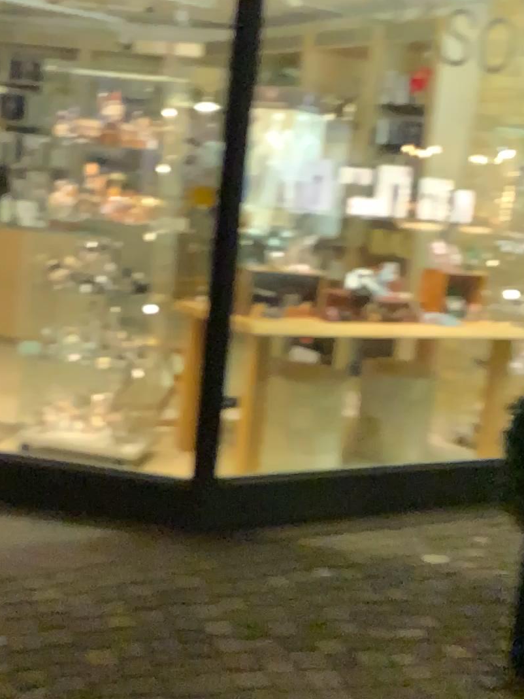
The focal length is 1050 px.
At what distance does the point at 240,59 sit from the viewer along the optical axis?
369 cm

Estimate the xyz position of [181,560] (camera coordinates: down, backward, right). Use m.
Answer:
(0.73, -3.64, -0.28)

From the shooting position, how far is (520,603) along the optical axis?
123 inches

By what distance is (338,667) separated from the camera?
2997 millimetres

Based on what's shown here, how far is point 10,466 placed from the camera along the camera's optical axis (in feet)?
13.7

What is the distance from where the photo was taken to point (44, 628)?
3.02 m

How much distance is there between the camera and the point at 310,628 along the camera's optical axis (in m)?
3.22

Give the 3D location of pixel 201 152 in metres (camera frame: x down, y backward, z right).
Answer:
(-0.92, -4.93, -0.28)

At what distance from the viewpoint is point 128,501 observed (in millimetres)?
4028

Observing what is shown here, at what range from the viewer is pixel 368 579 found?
3654 millimetres

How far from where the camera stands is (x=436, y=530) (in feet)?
13.9

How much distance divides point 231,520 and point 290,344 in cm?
107

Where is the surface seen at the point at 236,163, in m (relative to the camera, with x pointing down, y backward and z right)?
(-0.68, -3.81, -0.09)
